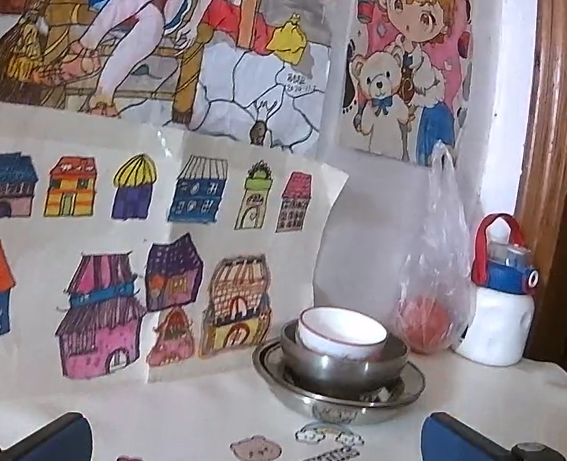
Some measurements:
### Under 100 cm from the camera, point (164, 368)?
Yes.

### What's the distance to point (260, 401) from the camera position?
45.3 cm.

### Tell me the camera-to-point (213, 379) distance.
47.9 cm.

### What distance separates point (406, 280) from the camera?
63.5 cm.

